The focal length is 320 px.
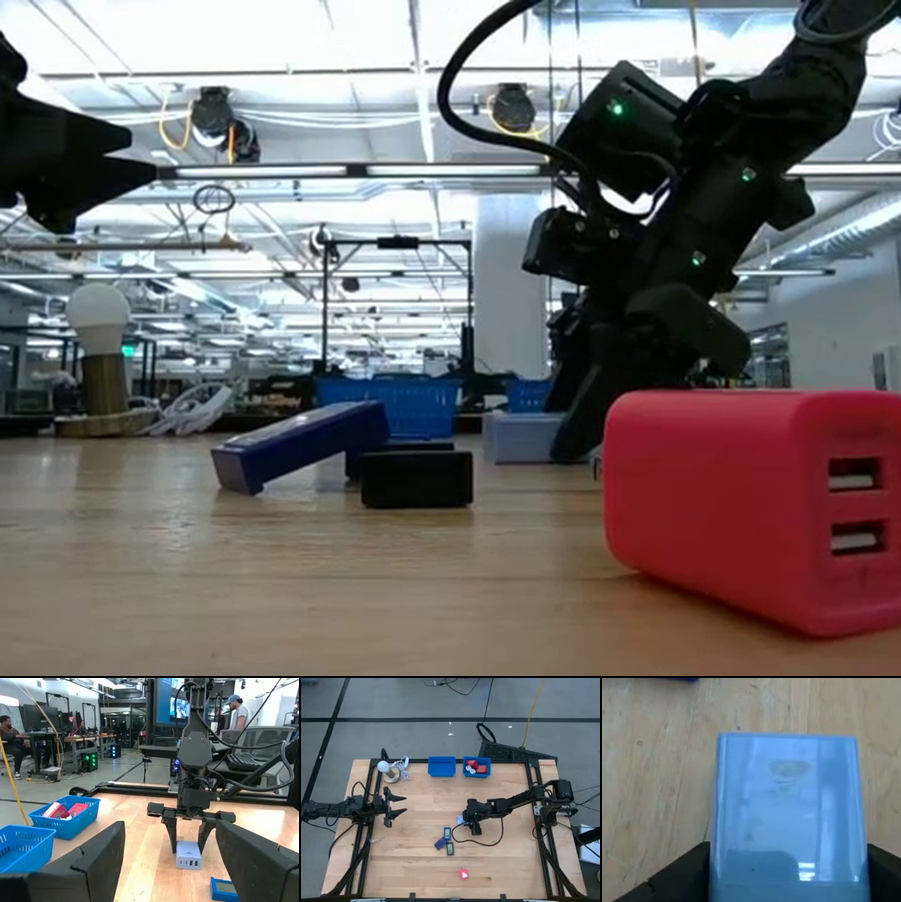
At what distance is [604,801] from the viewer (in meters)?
0.110

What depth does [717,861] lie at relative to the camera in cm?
8.3

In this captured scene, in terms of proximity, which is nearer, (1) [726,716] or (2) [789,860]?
(2) [789,860]

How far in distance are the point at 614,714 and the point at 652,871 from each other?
6.1 cm

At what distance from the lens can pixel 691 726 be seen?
0.121 metres

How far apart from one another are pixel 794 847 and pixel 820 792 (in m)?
0.017

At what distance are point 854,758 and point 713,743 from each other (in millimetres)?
52

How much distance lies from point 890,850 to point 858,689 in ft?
0.218

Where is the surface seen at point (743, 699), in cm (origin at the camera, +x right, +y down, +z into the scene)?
(-0.3, -3.6, 12.6)

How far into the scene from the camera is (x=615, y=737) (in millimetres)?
118

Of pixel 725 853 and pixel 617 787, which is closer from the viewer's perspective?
pixel 725 853

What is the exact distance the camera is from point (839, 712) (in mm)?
128

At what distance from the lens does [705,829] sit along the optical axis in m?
0.110

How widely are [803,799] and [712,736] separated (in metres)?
0.049

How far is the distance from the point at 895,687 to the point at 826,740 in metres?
0.061

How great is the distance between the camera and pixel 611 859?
0.105m

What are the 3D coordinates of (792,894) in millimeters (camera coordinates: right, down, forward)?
(11, 27, 80)

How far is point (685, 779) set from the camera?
0.115 m

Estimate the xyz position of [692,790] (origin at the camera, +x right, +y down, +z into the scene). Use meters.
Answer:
(-0.021, 0.000, 0.114)

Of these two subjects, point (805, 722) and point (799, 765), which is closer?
point (799, 765)

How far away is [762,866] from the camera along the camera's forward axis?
0.271 feet
